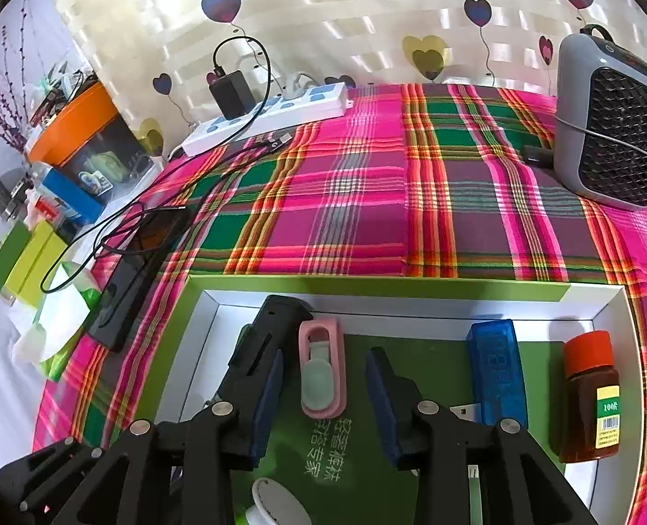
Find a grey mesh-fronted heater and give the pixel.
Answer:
[615, 123]

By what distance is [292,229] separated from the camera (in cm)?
20.2

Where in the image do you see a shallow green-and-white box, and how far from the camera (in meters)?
(387,290), 0.121 meters

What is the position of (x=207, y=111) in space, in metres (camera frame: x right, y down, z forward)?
(-0.213, -0.287, 0.438)

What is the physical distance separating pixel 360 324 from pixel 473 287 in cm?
6.0

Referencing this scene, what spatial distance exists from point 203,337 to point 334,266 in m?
0.094

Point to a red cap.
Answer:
(588, 353)

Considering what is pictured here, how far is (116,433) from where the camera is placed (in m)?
0.137

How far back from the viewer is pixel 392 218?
0.183 meters

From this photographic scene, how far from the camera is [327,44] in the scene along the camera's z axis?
31.3cm

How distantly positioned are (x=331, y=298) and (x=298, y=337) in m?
0.025

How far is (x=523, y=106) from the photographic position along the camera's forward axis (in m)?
0.248

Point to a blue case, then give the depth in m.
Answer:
(497, 371), 0.094 m

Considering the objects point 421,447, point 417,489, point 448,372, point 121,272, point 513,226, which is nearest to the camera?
point 421,447

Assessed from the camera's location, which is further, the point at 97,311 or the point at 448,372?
the point at 97,311

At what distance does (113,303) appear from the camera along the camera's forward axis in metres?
0.211

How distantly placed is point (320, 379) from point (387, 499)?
64 mm

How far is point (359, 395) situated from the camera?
0.393 ft

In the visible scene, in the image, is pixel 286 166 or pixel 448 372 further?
pixel 286 166

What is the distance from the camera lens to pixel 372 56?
319 mm

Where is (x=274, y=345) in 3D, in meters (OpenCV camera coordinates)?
(-0.023, 0.039, 0.127)
